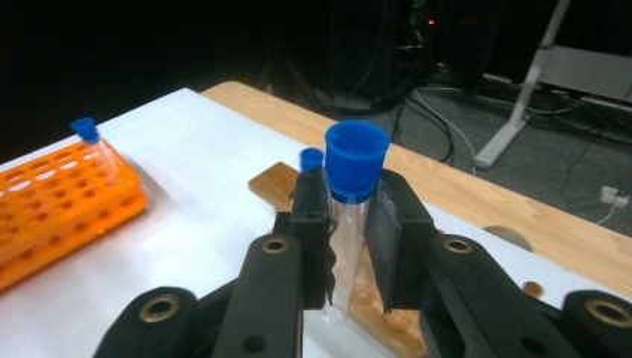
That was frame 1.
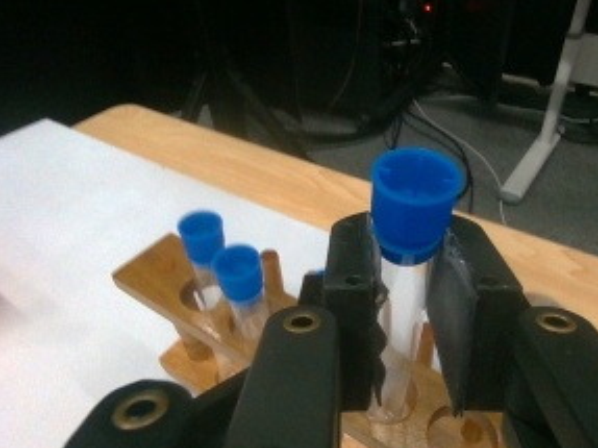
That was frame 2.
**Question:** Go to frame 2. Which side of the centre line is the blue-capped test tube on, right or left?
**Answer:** left

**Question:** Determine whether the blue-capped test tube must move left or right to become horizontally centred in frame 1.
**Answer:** right

